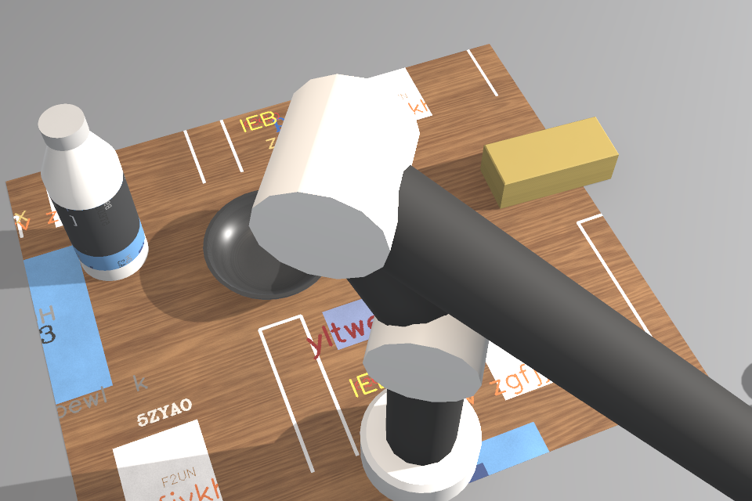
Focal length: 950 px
Operator: Could you estimate how far the spot at pixel [507, 225] is from the camera (inches)? Digits only.
Robot: 30.2
Operator: Camera-to-spot at pixel [550, 37] range (inches)? Digits only.
Robot: 35.0
Operator: How far do you reckon the block seen at [548, 162] is from the bottle seen at [91, 196] (inches)? Digits only.
Robot: 13.9
Operator: Please determine how far apart the spot at pixel [339, 277] and the spot at pixel [550, 37] are. Measure in inches. Digits only.
Robot: 21.3
Operator: dist the spot at pixel [267, 297] to the spot at pixel [574, 149] (inches)? Digits only.
Robot: 10.9
Operator: How far off is the bottle seen at [91, 196] from whoever took this picture (inches)? Digits only.
Robot: 25.6
